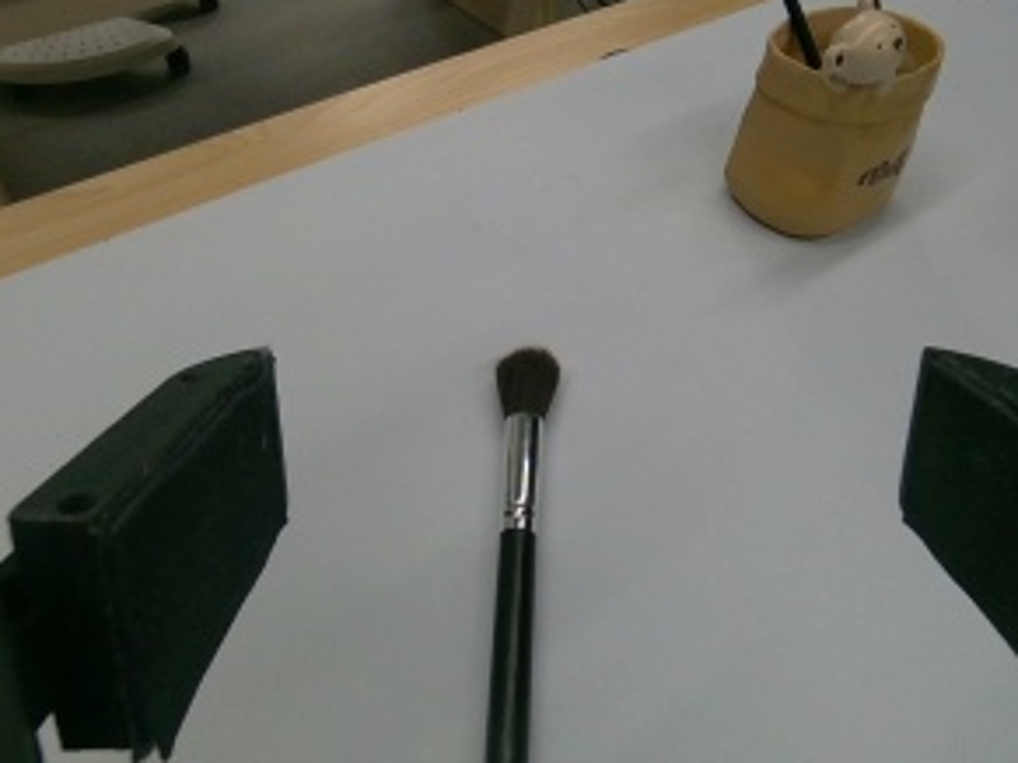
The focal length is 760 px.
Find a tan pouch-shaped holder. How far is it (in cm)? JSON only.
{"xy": [827, 138], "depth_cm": 31.6}
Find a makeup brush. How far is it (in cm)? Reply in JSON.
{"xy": [526, 369], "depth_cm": 28.0}
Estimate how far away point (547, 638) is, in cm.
22.7
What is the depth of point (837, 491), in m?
0.260
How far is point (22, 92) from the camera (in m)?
1.706
